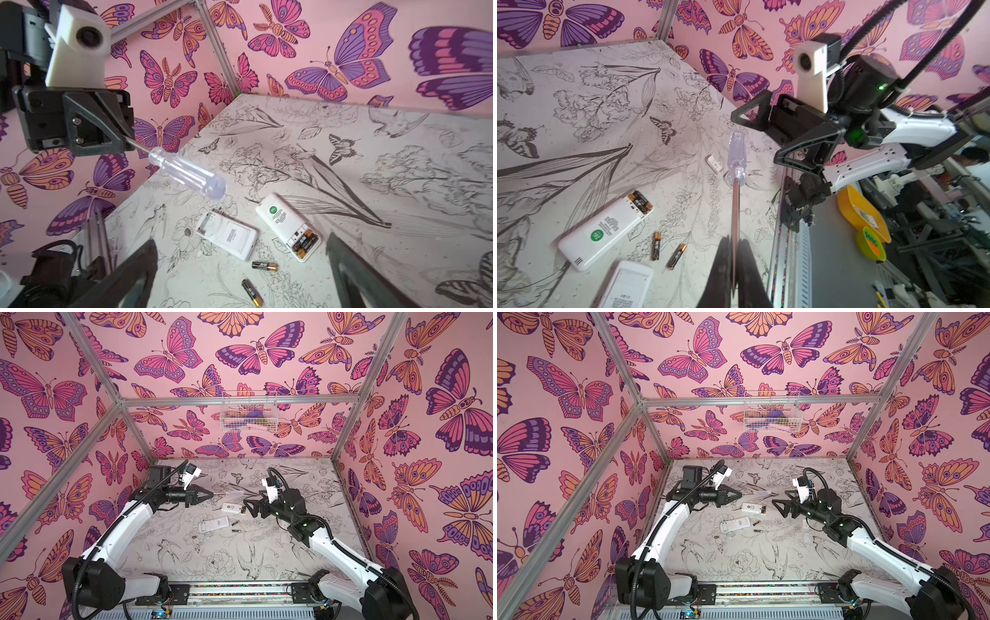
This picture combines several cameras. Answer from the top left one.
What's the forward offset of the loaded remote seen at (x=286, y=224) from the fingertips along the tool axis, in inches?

about 6.6 inches

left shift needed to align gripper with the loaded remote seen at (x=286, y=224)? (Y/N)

N

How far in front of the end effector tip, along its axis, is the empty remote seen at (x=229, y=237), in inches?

about 7.0 inches

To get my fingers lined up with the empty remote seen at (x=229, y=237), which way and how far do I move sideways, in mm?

23 millimetres left

